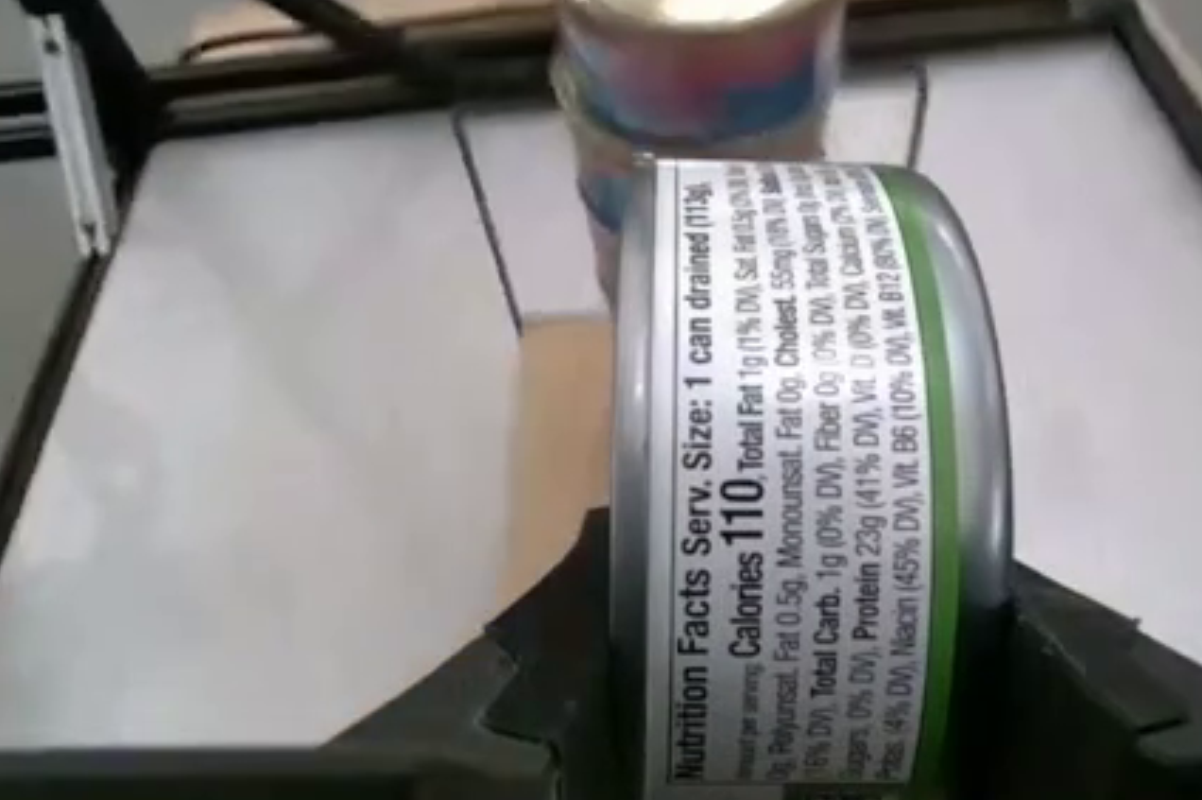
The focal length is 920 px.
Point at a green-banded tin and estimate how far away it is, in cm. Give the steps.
Location: (812, 460)
Edges: (613, 516), (1007, 516)
Size in pixels = 1007 - 613 = 394 px
Real size ≈ 3.4 cm
Distance from the camera = focal length * real size / size in pixels = 920 * 3.4 / 394 = 7.9 cm
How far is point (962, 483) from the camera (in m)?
0.078
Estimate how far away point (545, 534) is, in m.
0.425
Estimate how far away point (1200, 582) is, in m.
0.438
